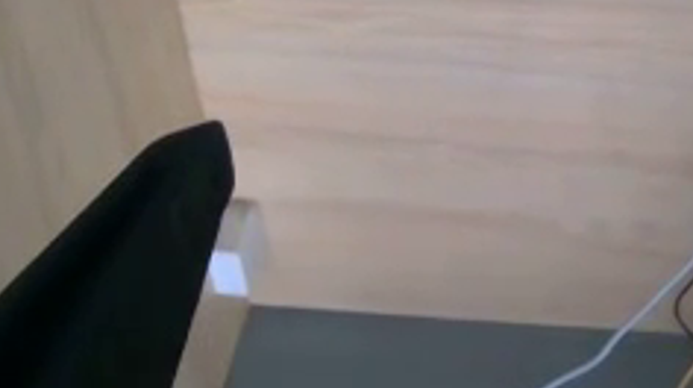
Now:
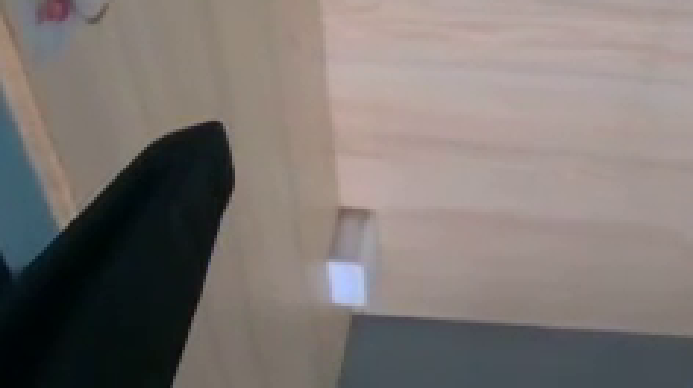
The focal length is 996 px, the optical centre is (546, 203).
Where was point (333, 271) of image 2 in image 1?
[213, 262]
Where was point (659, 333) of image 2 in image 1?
[553, 324]
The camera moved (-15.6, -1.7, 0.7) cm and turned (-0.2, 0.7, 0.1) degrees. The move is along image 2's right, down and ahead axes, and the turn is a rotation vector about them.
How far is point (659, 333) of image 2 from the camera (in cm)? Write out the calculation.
Same point in image 1: (553, 324)
Lens distortion: small
Without the rotation = (553, 324) rotated by (0.2, -0.7, -0.1) degrees = (541, 320)
Parallax in x = 541 − 659 = -118 px
Pixels from centre = 541 − 546 = -5 px
Depth = (focal length × move right − pixels from centre × move ahead) / parallax = (996 × (-15.6) − (-5) × 0.7) / (-118) = (-15537.6 − (-3.5)) / (-118) = -15534.1 / (-118) = 131.6 cm
